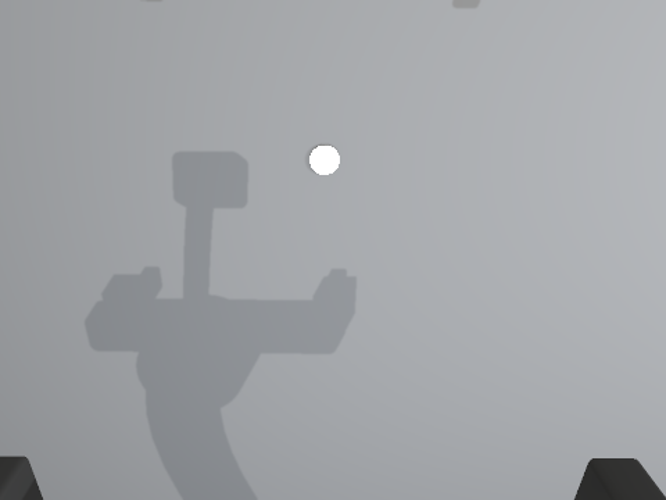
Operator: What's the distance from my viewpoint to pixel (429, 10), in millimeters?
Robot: 256 mm from the camera.
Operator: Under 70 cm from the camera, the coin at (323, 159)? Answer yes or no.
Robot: Yes
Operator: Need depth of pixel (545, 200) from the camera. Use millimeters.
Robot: About 306 mm from the camera.
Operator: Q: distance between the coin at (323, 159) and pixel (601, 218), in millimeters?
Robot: About 189 mm, straight-line.
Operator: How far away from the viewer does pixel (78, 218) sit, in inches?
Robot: Roughly 12 in.
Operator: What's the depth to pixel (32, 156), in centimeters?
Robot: Looks like 29 cm.
